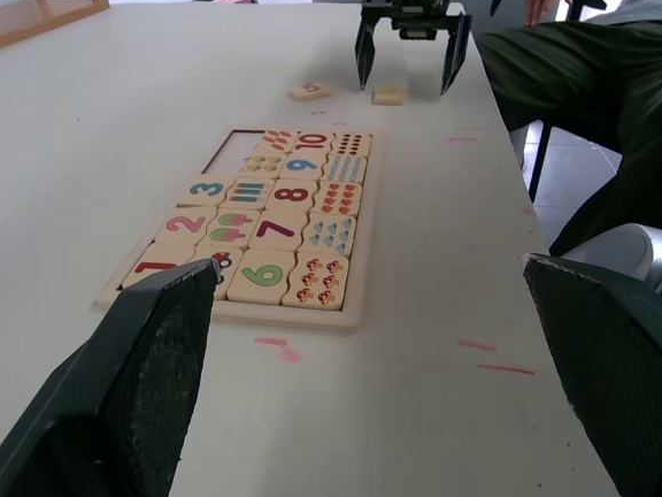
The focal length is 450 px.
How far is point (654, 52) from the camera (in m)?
0.82
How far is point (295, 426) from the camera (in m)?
0.17
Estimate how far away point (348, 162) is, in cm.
31.8
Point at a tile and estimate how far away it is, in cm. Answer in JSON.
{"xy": [262, 276], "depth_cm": 22.7}
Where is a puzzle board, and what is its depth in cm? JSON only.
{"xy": [279, 205], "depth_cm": 27.7}
